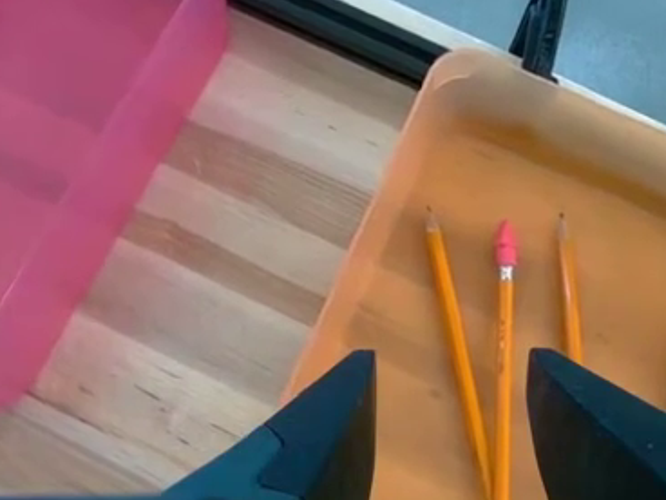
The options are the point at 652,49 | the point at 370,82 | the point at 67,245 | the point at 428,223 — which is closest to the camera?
the point at 67,245

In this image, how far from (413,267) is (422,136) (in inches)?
2.64

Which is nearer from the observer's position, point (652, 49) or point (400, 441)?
point (400, 441)

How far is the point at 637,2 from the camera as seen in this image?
3.368 ft

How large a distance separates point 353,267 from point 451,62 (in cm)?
10.4

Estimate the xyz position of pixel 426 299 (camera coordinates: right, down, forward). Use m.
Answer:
(0.049, 0.026, 0.303)

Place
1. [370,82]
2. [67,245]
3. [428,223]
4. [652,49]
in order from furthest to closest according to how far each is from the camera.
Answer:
[652,49] → [370,82] → [428,223] → [67,245]

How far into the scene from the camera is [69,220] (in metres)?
0.270

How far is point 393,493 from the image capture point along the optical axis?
0.941 ft

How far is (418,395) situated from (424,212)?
9.6 centimetres

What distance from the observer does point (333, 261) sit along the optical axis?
12.26 inches

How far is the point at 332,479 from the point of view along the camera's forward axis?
6.4cm

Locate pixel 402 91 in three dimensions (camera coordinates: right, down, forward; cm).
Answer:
(4.0, -8.8, 32.7)

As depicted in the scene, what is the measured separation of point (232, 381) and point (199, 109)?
14.7 centimetres

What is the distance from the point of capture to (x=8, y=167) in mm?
335

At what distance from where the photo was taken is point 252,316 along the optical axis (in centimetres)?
31.0

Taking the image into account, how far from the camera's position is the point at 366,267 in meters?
0.307

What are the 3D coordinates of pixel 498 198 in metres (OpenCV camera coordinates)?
(0.089, -0.028, 0.309)

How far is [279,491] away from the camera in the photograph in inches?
2.29

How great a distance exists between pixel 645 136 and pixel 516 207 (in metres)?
0.073

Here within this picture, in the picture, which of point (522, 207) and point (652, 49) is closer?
point (522, 207)

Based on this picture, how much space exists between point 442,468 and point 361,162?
16.6 cm

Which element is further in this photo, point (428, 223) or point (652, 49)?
point (652, 49)
